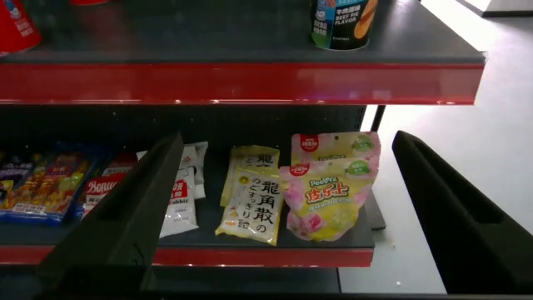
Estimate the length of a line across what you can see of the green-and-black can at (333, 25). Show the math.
Actual size ≈ 5.7 cm
Opposite edges: (311, 25), (371, 25)
Size in pixels = 371 - 311 = 60 px
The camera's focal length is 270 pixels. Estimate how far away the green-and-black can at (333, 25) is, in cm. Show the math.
Distance from the camera = focal length * actual size / size in pixels = 270 * 5.7 / 60 = 25.6 cm
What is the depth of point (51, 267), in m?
0.064
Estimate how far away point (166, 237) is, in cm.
58.8
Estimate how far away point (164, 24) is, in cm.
34.3
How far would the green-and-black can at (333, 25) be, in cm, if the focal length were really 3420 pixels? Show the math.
Distance from the camera = focal length * actual size / size in pixels = 3420 * 5.7 / 60 = 324.9 cm
